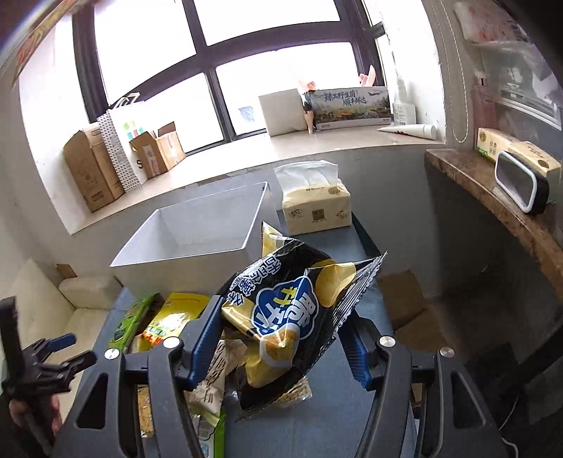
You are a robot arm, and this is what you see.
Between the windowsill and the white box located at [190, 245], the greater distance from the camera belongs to the windowsill.
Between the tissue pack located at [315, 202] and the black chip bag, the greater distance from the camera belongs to the tissue pack.
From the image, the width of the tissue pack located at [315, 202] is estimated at 5 inches.
